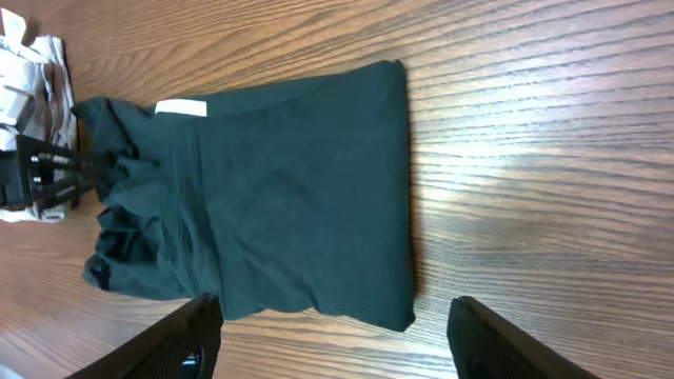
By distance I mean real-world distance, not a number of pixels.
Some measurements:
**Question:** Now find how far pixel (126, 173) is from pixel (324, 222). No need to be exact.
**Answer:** 251 millimeters

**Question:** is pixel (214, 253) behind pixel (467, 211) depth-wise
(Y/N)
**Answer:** Y

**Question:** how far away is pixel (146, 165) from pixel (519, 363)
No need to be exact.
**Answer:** 412 millimeters

